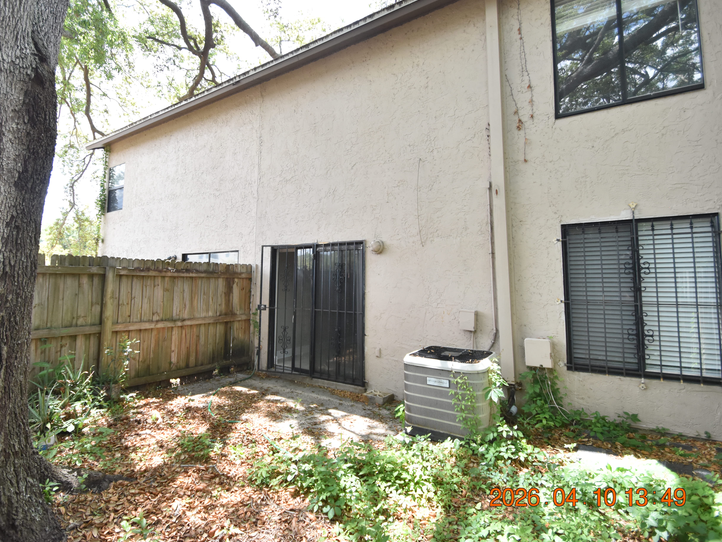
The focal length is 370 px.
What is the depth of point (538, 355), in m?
3.947
